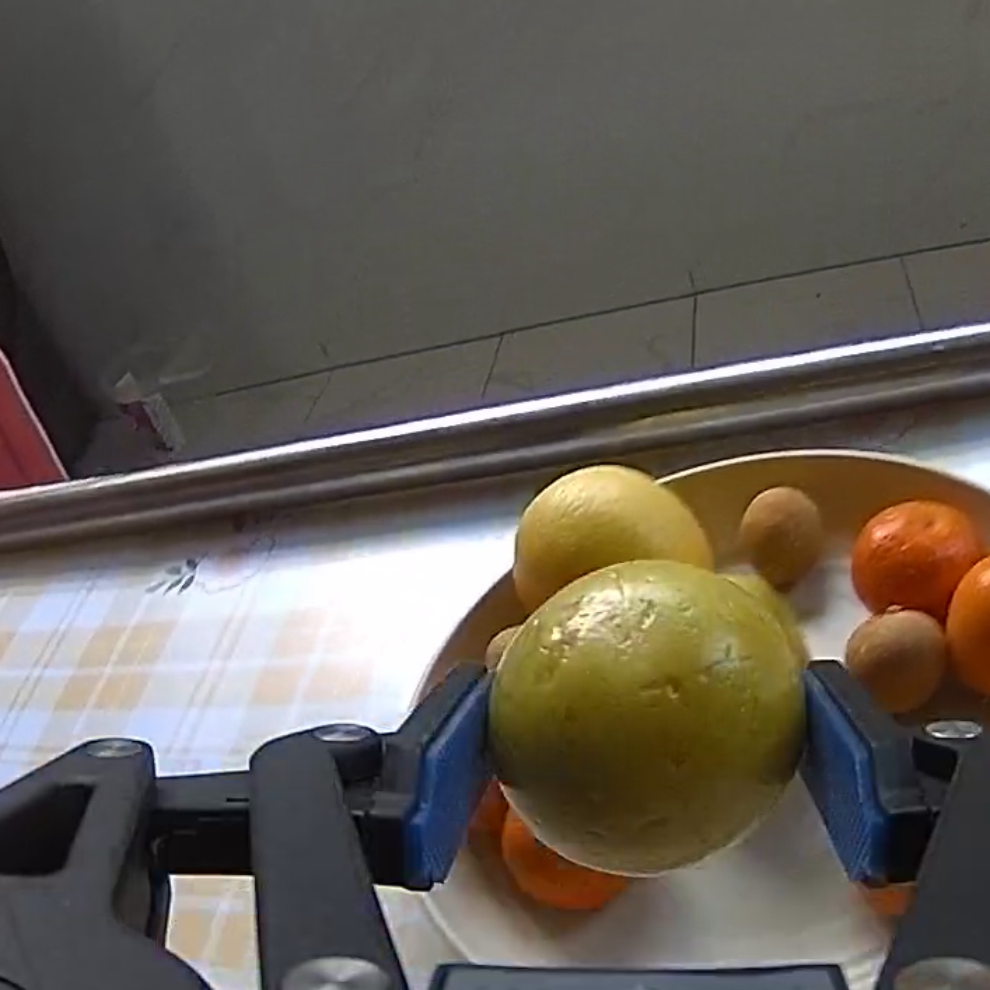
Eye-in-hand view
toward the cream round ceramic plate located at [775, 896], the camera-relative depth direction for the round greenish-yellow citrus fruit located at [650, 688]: farther
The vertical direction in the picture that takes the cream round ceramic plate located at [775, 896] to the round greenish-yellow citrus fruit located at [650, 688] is up.
